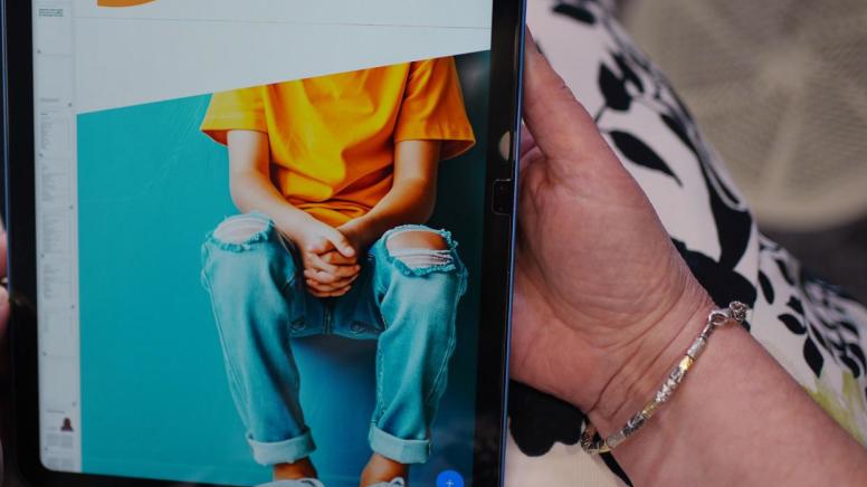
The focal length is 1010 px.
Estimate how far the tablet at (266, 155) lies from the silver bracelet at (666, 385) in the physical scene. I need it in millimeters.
My estimate is 154 millimeters.

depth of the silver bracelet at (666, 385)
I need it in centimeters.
About 33.9 centimeters.

